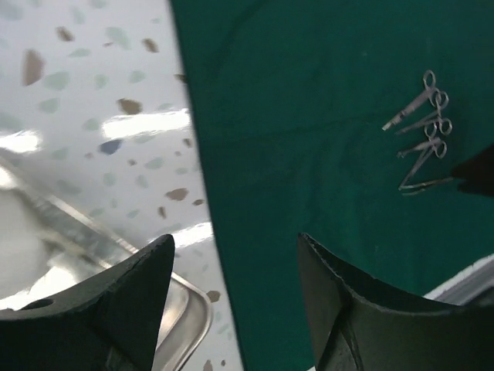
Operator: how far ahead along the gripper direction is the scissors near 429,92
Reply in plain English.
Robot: 326 mm ahead.
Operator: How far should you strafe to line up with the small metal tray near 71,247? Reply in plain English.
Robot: My estimate is 142 mm left.
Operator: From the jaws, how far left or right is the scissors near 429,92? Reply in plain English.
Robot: 280 mm right or so.
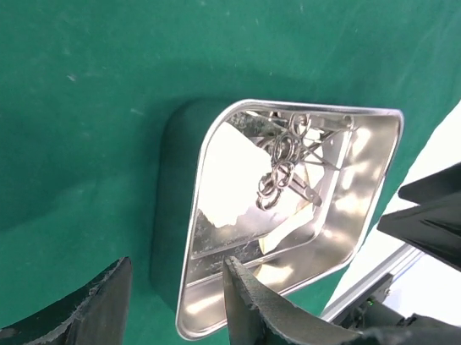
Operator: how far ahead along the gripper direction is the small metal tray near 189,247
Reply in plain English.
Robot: 26 mm ahead.
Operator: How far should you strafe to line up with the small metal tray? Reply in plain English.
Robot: My estimate is 5 mm right.
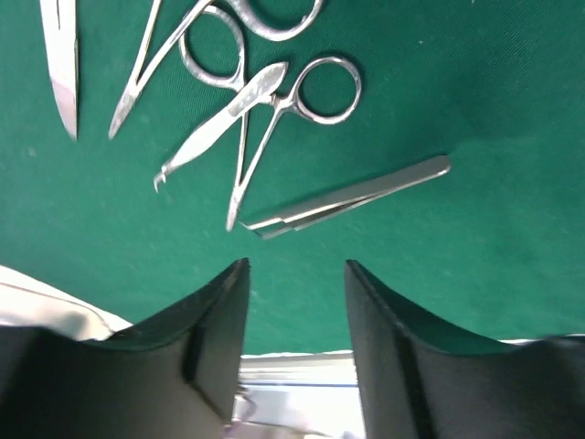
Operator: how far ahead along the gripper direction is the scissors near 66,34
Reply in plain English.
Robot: 54 mm ahead.
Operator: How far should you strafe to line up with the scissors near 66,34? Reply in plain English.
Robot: My estimate is 84 mm left.
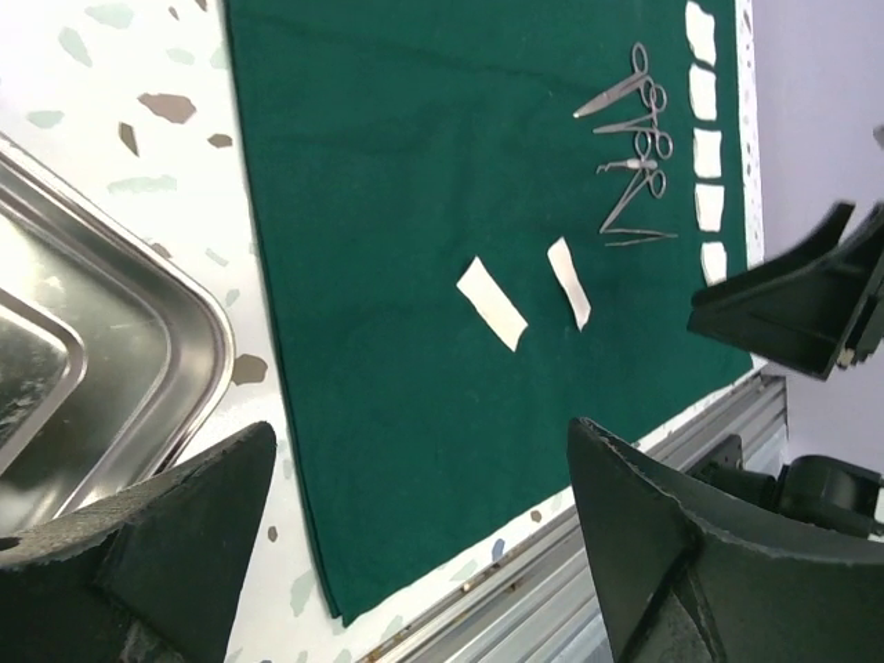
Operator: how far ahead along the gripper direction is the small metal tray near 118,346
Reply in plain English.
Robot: 56 mm ahead.
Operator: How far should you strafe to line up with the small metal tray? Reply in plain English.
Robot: My estimate is 121 mm left.
